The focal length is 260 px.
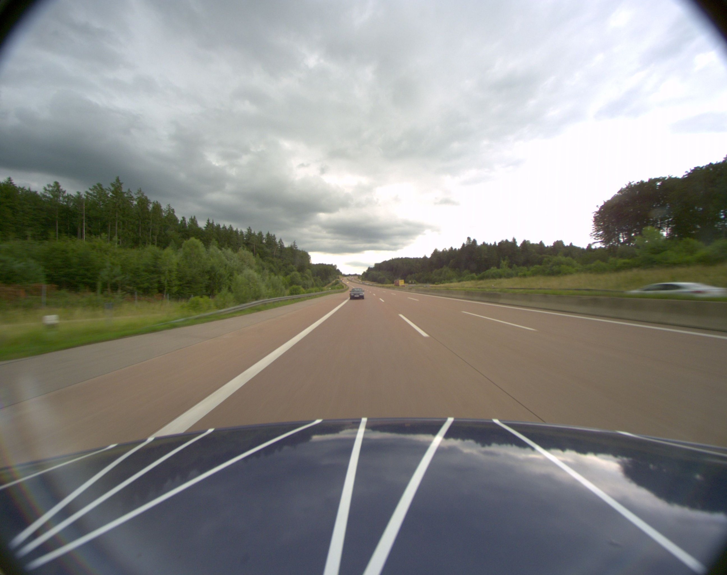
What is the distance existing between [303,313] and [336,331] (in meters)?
7.63

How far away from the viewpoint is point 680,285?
1029 inches

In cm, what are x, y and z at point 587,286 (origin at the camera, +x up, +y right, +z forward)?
(58, 3206, 3682)

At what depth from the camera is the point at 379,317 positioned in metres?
13.1

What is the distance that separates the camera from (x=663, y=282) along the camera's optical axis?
28837 millimetres

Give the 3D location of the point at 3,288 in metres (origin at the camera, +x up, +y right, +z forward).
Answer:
(0.15, -28.92, 20.45)

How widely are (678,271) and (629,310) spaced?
32.9 metres

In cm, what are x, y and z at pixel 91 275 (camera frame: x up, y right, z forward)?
(175, -3121, 2911)

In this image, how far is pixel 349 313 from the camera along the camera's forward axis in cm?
1566

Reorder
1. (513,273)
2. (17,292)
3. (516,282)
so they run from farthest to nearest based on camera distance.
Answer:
(513,273), (516,282), (17,292)

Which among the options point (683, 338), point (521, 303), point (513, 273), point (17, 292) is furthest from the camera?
point (513, 273)

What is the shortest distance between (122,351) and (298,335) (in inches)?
195

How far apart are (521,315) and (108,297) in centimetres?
4080

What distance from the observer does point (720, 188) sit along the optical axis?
196 ft

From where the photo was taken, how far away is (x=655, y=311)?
8889 millimetres

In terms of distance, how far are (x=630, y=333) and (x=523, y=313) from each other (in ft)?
19.0

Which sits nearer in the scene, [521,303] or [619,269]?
[521,303]

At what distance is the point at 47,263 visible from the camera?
27.2 m

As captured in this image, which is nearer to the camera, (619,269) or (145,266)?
(145,266)

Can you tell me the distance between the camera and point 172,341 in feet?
28.8

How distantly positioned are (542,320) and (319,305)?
56.4ft

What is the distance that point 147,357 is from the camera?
661 centimetres

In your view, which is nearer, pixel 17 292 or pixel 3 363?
pixel 3 363
